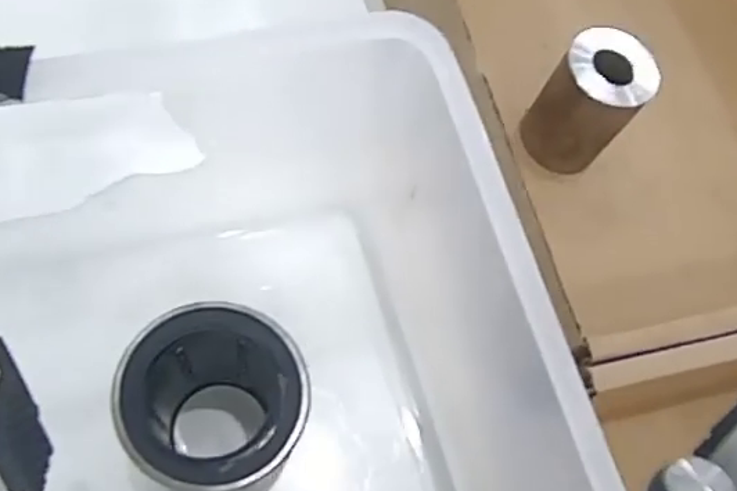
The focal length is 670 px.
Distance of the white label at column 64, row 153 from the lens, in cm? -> Roughly 19.5 centimeters from the viewpoint.
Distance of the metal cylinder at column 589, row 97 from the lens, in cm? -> Roughly 25.4 centimeters from the viewpoint.
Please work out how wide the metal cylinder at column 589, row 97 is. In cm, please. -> I'd put it at 3.6 centimeters.
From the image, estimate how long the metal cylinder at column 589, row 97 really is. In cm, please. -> 6.3 centimeters, roughly.
